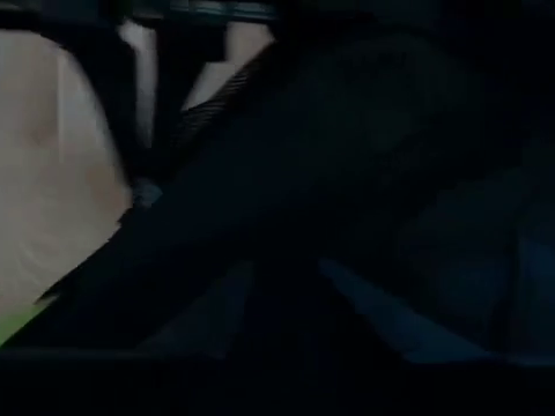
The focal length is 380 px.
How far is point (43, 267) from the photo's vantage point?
0.526ft

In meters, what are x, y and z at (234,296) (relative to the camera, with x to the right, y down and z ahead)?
(-0.009, 0.018, 0.078)

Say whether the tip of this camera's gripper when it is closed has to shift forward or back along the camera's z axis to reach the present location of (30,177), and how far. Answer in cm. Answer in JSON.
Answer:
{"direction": "forward", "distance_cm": 6.7}

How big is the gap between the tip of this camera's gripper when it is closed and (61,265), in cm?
11.1

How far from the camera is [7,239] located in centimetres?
16.4

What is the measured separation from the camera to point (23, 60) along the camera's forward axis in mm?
205

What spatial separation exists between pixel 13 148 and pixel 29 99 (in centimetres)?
3.1

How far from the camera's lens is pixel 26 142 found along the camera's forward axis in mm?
184

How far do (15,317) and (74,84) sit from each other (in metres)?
0.126

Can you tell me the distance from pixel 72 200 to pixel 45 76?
8.3cm

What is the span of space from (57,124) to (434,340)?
201mm

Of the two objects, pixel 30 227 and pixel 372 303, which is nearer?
pixel 372 303

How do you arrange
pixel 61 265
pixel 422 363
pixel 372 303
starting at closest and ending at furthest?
pixel 422 363 → pixel 372 303 → pixel 61 265

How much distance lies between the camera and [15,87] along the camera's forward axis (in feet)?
0.648

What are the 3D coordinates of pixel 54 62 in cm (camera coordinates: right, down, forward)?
(-12.9, -8.4, 20.6)

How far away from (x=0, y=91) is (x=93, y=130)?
62 mm

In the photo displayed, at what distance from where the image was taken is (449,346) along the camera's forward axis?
0.064 metres

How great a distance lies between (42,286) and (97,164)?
6.3cm

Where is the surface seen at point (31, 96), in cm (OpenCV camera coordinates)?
(-13.6, -6.2, 19.6)

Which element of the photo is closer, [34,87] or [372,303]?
[372,303]

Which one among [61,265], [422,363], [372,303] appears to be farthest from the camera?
[61,265]

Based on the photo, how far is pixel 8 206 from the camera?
0.171 meters

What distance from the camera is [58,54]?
0.686 feet

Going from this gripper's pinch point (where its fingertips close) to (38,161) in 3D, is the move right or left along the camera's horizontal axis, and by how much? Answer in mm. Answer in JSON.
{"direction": "left", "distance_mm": 122}

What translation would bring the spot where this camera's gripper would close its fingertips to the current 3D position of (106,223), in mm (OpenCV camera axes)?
(-81, -12, 61)

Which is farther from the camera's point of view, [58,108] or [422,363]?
[58,108]

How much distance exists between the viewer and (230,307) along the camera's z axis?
0.072m
